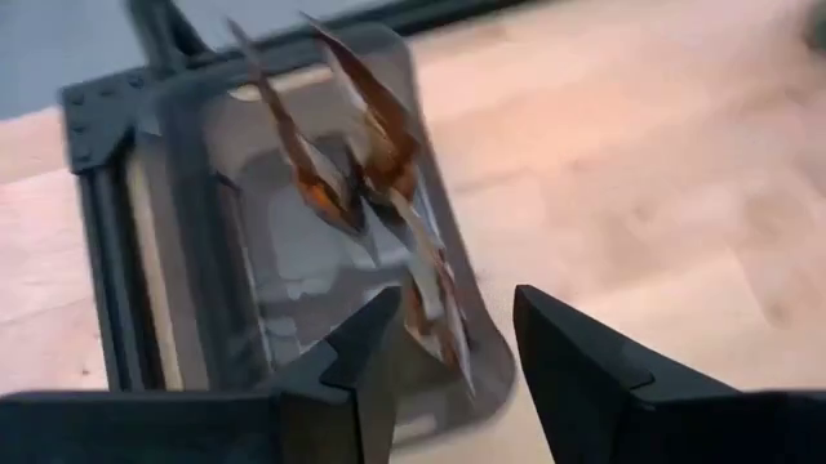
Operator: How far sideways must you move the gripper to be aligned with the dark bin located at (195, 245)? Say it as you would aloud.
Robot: Left fourteen centimetres.
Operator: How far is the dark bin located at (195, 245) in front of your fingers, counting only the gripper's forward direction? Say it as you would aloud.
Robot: Fourteen centimetres.
